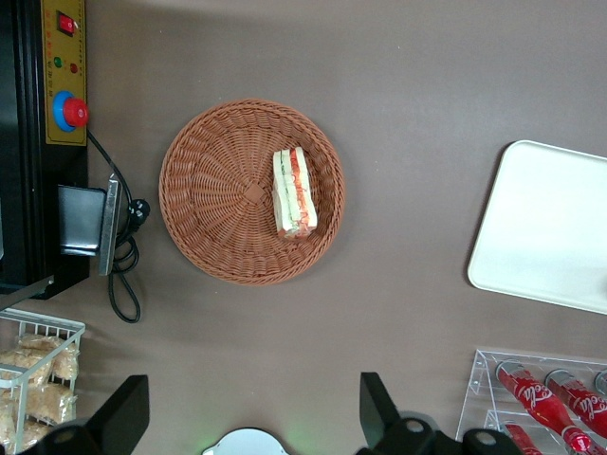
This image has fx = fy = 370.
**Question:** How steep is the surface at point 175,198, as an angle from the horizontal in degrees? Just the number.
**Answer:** 56

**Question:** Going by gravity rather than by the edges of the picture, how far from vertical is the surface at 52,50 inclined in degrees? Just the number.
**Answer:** 3

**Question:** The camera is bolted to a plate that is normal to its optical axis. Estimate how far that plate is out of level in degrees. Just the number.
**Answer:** 10

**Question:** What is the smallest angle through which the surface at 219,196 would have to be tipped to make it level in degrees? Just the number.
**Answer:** 2

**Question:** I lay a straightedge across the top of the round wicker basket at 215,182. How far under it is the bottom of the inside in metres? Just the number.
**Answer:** 0.043

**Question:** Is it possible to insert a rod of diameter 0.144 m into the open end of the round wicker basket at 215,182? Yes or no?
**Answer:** Yes.

